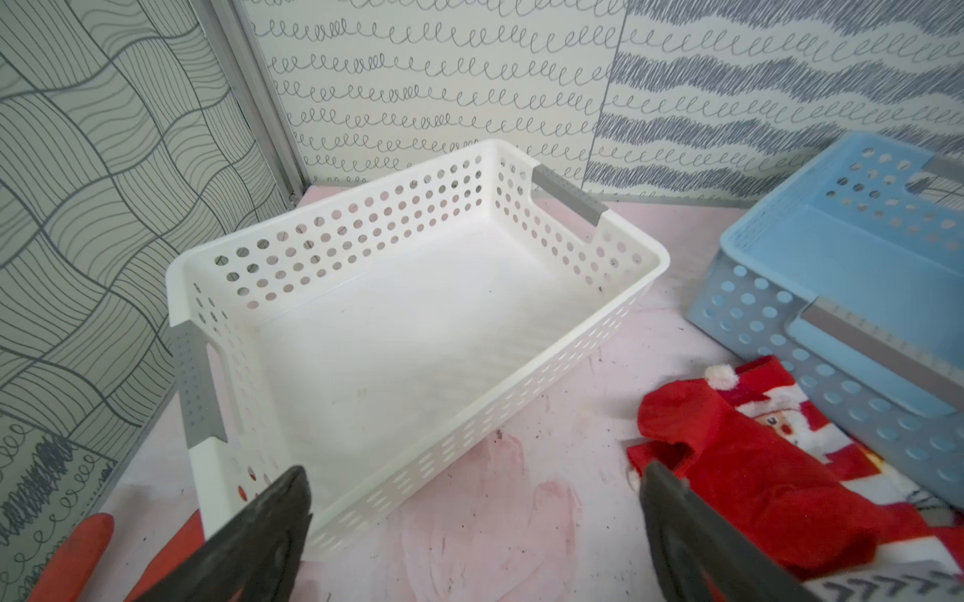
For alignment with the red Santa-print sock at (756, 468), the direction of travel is right.
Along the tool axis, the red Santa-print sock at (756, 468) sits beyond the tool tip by 3 in.
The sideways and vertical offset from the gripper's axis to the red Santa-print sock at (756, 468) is 7 in right and 4 in down.
